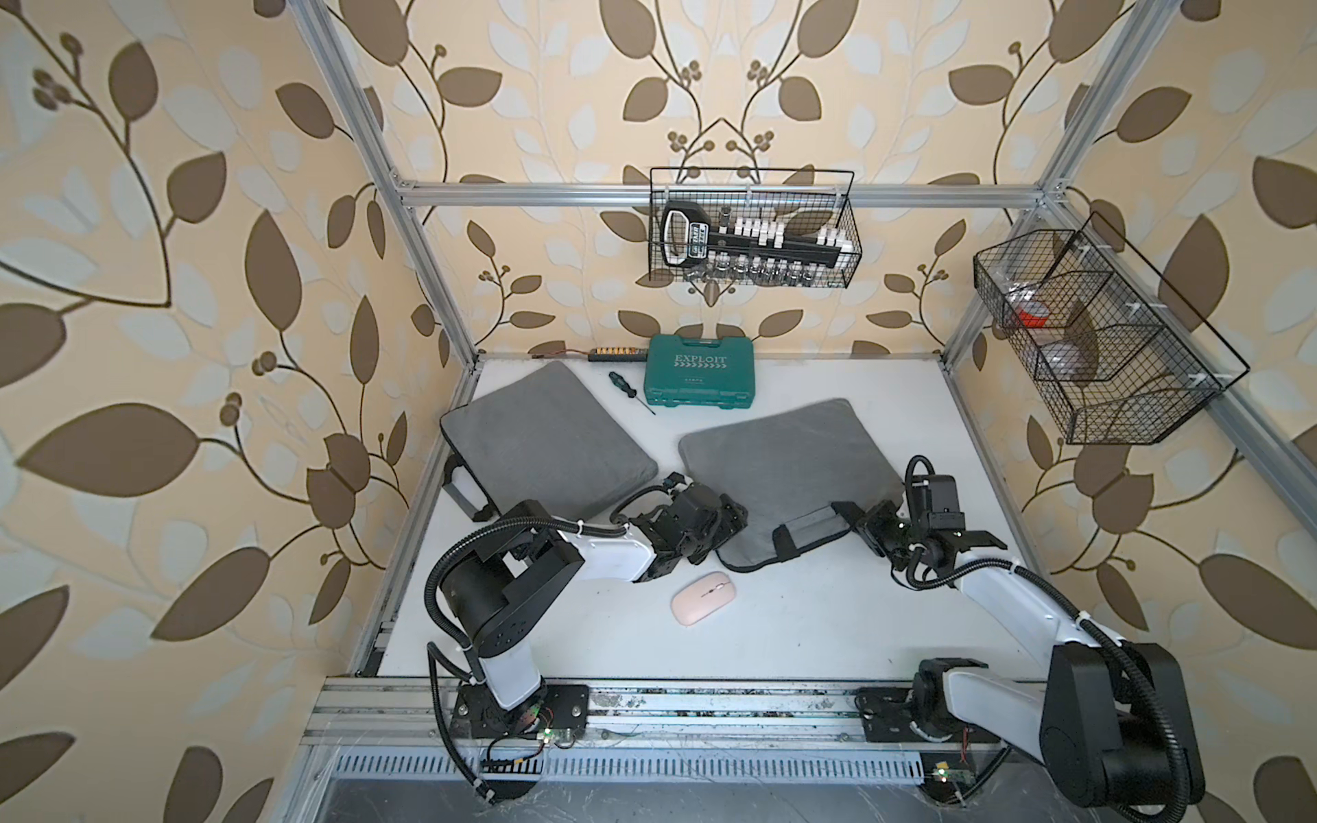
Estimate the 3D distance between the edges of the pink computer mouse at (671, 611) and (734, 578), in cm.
12.2
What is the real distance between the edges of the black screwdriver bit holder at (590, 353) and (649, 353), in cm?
14.2
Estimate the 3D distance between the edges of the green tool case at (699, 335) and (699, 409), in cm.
20.7
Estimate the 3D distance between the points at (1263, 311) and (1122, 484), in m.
0.311
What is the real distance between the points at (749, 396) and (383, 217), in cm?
79.5
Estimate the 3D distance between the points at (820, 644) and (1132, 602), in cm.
47.5
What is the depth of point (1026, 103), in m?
0.831
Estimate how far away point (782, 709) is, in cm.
76.3
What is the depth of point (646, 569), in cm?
65.2
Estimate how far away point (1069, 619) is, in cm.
47.9
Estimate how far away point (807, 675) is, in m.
0.793
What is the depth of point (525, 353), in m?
1.275
